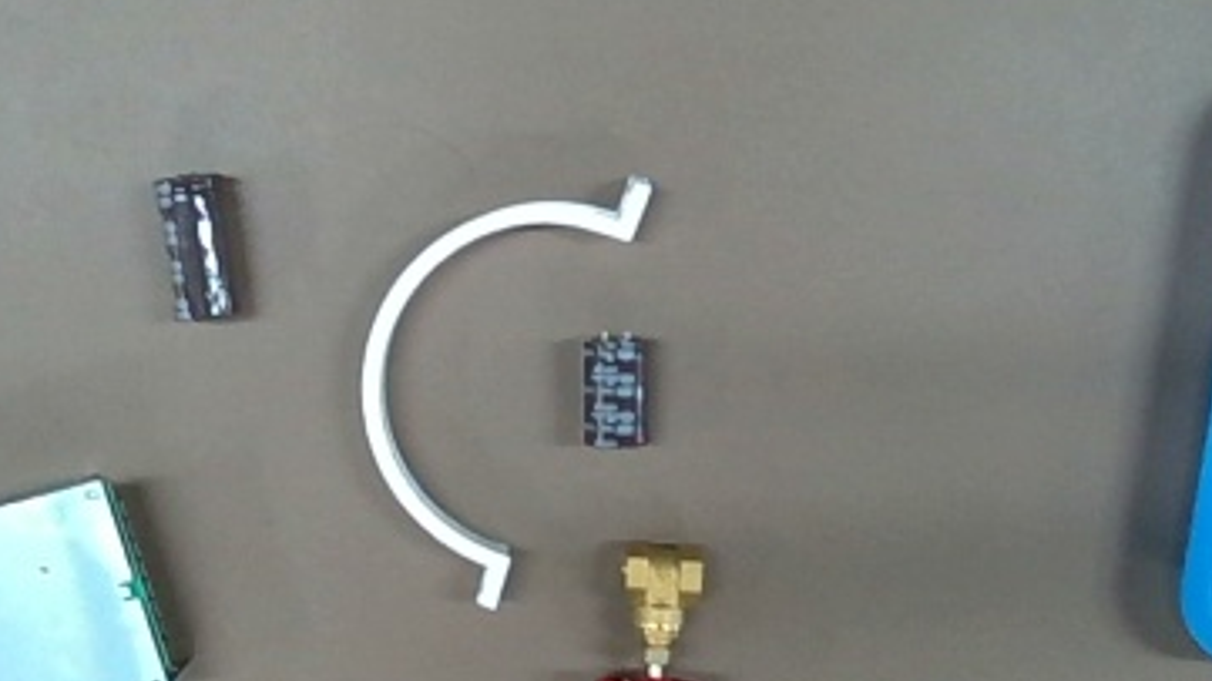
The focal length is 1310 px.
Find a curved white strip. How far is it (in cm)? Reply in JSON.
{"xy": [616, 223], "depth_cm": 55.1}
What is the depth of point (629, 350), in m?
0.555
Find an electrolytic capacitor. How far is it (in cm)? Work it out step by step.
Position in the image: (189, 199)
Edges: (193, 175), (202, 319)
Apparent size = sqrt((202 - 193)^2 + (319 - 175)^2) = 144 px
Actual size ≈ 6.1 cm
Distance = focal length * actual size / apparent size = 1310 * 6.1 / 144 = 55.5 cm
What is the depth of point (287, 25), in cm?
56.4
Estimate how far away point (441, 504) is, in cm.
59.4
